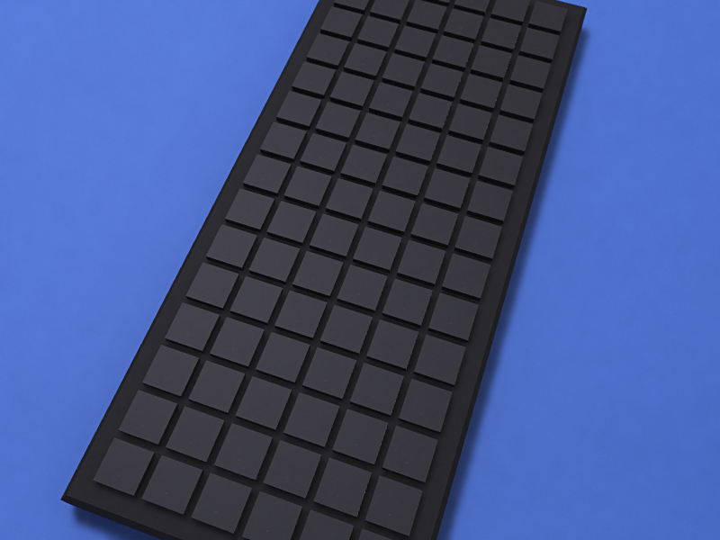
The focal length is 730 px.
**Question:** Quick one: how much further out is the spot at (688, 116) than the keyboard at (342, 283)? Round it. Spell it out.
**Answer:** Six centimetres

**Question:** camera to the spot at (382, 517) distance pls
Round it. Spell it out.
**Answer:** Twenty-five centimetres

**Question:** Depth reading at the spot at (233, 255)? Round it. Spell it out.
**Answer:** Thirty centimetres

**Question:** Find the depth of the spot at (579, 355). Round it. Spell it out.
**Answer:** Thirty centimetres

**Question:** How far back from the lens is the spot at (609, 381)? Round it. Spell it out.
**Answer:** Twenty-nine centimetres

